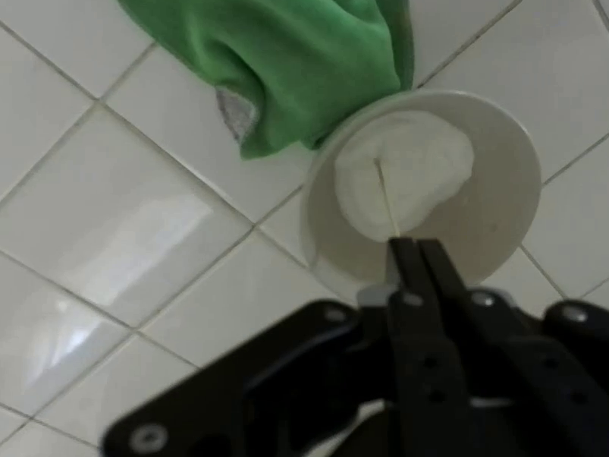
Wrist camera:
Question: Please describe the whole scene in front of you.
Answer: A pale round bowl sits on a surface of glossy white square tiles, with a soft-looking white item inside it and a thin, light-coloured strand or stick running from that item towards my black gripper. A green cloth with a greyish patch lies next to the bowl. Light reflects off some of the tiles.

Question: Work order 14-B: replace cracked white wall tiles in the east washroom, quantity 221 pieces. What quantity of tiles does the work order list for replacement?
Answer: The work order lists 221 pieces.

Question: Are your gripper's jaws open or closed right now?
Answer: Closed, or very nearly so

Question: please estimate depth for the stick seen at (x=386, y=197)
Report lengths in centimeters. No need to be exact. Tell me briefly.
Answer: Roughly 32 cm.

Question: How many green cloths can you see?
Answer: One

